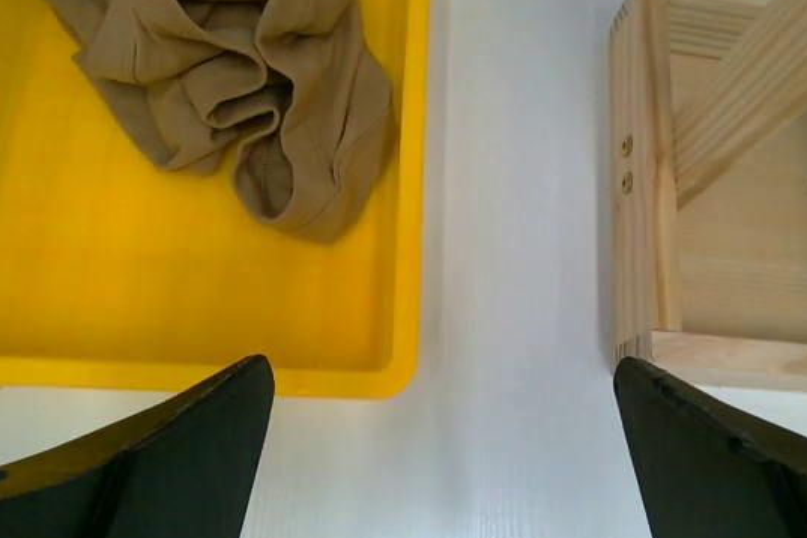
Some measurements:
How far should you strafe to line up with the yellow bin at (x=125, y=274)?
0.174 meters left, roughly.
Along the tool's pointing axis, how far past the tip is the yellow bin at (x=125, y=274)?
That'd be 0.128 meters.
